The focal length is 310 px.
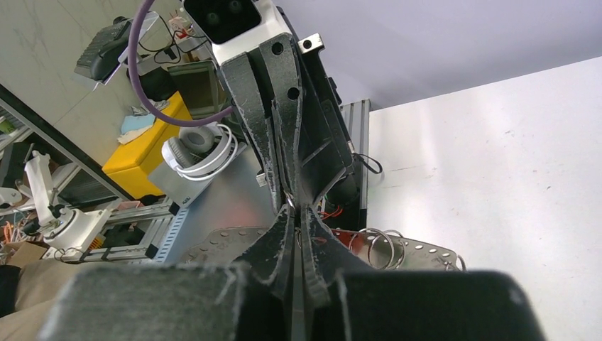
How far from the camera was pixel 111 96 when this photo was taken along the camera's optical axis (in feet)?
8.015

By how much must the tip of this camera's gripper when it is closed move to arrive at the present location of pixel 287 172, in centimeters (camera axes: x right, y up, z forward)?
(-0.7, 1.8, 3.5)

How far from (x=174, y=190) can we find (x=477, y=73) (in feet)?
2.615

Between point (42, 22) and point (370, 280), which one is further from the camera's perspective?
point (42, 22)

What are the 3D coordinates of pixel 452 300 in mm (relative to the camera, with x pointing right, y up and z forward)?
(15, -13, 31)

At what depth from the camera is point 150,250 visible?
2.325 feet

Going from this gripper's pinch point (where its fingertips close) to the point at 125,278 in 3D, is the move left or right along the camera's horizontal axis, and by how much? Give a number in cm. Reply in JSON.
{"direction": "left", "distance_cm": 1.8}

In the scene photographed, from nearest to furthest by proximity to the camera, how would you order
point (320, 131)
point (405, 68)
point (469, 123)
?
point (320, 131) → point (469, 123) → point (405, 68)

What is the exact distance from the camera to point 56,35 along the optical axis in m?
2.112

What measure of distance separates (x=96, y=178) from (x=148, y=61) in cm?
203.9

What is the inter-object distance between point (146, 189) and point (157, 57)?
1840 millimetres

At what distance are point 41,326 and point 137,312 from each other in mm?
830

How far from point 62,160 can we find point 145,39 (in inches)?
84.32

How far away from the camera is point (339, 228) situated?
54.7 centimetres

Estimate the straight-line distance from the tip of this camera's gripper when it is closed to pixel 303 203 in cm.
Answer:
2.7

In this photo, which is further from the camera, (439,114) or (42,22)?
(42,22)

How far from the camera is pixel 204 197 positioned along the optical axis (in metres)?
0.791

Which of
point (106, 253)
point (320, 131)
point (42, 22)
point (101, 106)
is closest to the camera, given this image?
point (320, 131)

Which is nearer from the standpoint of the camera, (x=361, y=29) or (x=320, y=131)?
(x=320, y=131)

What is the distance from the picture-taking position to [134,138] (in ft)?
7.923

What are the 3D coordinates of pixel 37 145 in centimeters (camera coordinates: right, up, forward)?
(-186.8, 19.7, 215.1)

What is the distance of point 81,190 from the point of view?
2592 mm

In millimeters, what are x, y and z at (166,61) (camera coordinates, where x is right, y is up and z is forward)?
(-336, 278, 759)

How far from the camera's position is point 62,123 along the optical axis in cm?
213.1

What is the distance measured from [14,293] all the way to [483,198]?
103.5cm

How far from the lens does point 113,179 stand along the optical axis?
2329mm

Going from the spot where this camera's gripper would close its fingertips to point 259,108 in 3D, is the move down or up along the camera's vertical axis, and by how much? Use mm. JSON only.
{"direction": "up", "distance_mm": 60}
